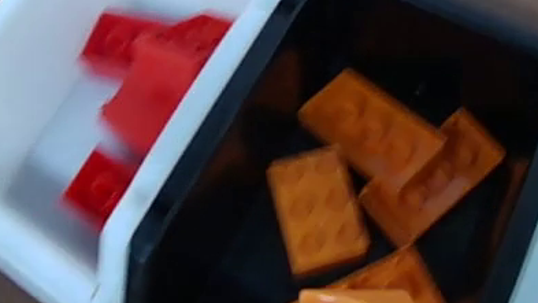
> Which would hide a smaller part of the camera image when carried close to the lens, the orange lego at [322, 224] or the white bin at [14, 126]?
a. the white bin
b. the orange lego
b.
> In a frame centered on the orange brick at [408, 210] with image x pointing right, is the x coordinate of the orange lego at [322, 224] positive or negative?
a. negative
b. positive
a.
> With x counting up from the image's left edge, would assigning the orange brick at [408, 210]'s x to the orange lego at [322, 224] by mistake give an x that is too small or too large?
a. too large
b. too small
a.
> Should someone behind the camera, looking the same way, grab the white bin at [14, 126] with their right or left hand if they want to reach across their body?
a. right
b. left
a.
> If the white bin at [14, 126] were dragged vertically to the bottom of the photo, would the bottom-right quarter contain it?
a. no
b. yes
a.
